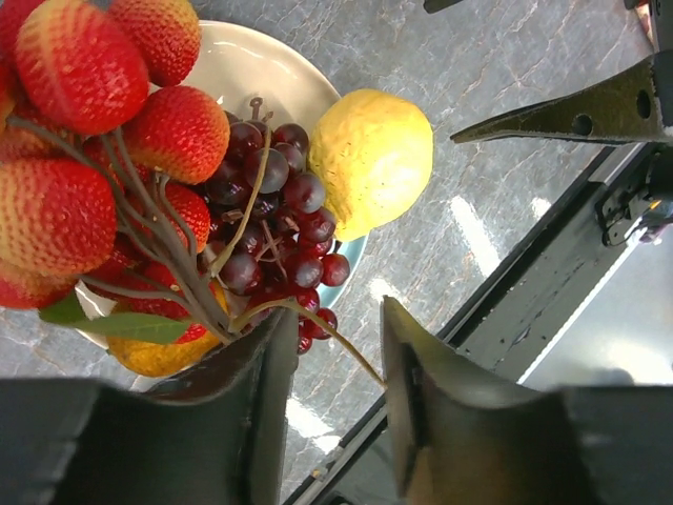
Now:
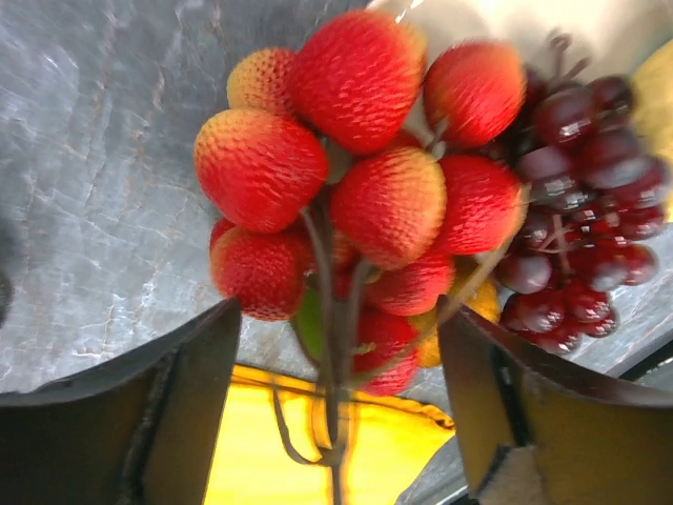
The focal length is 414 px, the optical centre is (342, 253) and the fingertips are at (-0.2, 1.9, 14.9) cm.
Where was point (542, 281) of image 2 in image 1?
[247, 274]
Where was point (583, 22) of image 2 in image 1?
[277, 93]
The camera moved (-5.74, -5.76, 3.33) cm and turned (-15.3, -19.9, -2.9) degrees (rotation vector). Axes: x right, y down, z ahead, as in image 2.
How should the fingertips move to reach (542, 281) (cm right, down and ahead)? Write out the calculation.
Same point in image 1: (247, 274)
Lens distortion: small
With the camera's turn undone = (247, 274) rotated by (15.3, 19.9, 2.9) degrees = (395, 160)
Disparity in x = 395 − 542 = -147 px
Pixels from centre = 395 − 342 = 53 px
Depth = (focal length × move right − pixels from centre × move ahead) / disparity = (414 × (-5.74) − 53 × 3.33) / (-147) = (-2376.36 − 176.49) / (-147) = -2552.85 / (-147) = 17.4 cm
Right of the camera = (x − centre x) × depth / focal length = (542 − 342) × 17.4 / 414 = 8.4 cm
Down from the camera = (y − centre y) × depth / focal length = (281 − 253) × 17.4 / 414 = 1.2 cm
From the fingertips = (right, down, depth) − fingertips = (8.4, 1.2, 17.4) − (-0.2, 1.9, 14.9) = (8.6, -0.7, 2.5) cm
Between the fingers? no
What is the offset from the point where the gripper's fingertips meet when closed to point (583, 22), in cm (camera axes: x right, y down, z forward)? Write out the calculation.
Same point in image 1: (277, 93)
Lens distortion: small
With the camera's turn undone = (277, 93) rotated by (15.3, 19.9, 2.9) degrees = (437, -56)
Disparity in x = 437 − 583 = -146 px
Pixels from centre = 437 − 342 = 95 px
Depth = (focal length × move right − pixels from centre × move ahead) / disparity = (414 × (-5.74) − 95 × 3.33) / (-146) = (-2376.36 − 316.35) / (-146) = -2692.71 / (-146) = 18.4 cm
Right of the camera ≈ 10.8 cm
Down from the camera ≈ -10.4 cm
From the fingertips = (right, down, depth) − fingertips = (10.8, -10.4, 18.4) − (-0.2, 1.9, 14.9) = (11.0, -12.3, 3.5) cm
Between the fingers? no
